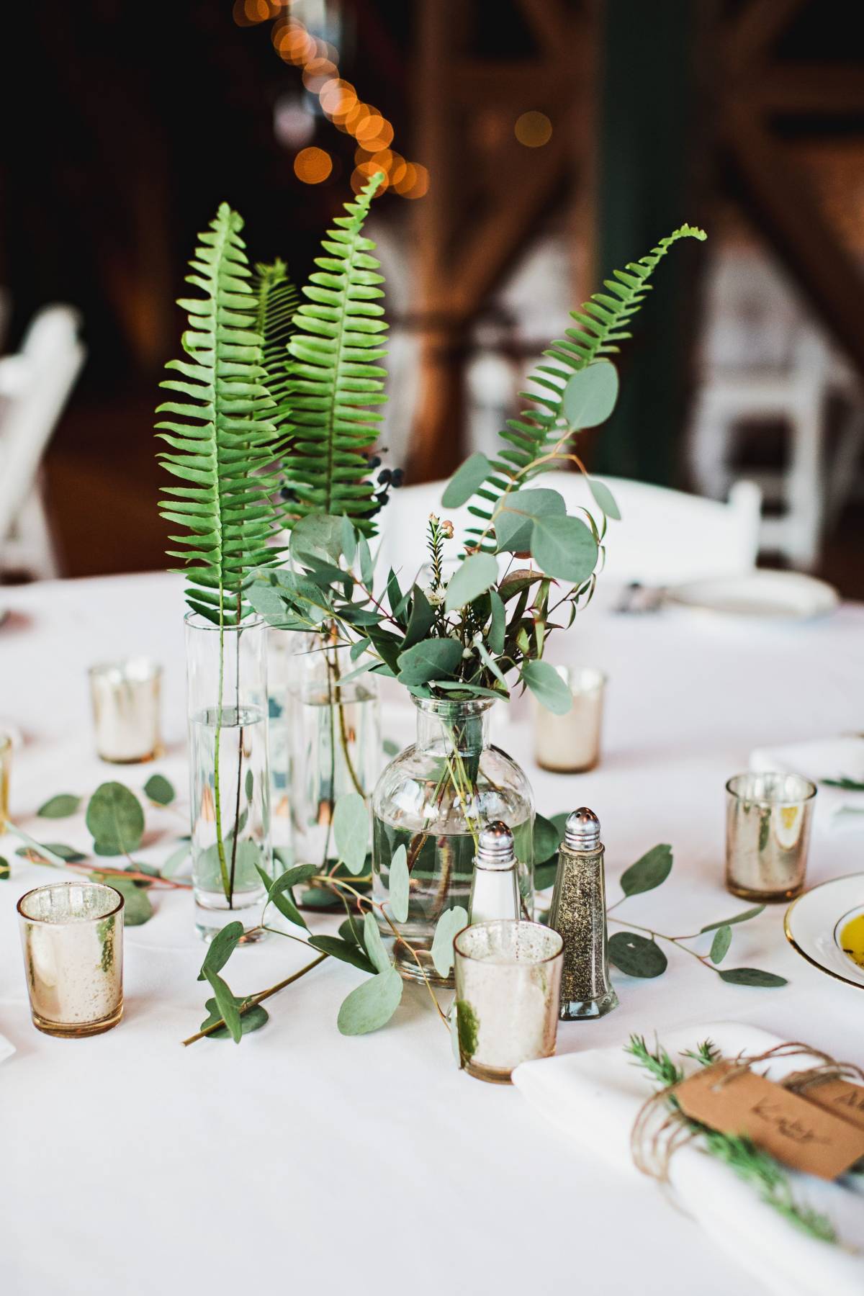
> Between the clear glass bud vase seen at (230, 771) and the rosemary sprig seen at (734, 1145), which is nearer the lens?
the rosemary sprig
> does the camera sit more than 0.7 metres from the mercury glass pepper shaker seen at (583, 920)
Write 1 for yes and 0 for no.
1
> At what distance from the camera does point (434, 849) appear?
around 1.079 metres
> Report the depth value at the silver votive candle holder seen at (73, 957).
around 1.030 metres
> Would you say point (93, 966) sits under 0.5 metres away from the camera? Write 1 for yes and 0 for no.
0
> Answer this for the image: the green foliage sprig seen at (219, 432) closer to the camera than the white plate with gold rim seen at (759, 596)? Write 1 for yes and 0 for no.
1
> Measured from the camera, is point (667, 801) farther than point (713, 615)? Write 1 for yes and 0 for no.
0
